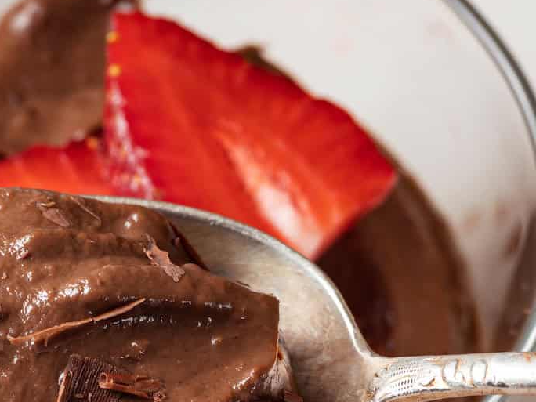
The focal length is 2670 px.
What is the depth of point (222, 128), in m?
0.294
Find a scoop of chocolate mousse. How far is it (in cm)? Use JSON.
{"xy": [72, 349], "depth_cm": 24.5}
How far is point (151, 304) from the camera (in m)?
0.246
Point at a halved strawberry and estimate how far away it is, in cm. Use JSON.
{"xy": [233, 137], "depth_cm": 29.4}
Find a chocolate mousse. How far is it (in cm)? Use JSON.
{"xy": [63, 120], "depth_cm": 30.3}
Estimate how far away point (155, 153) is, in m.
0.288
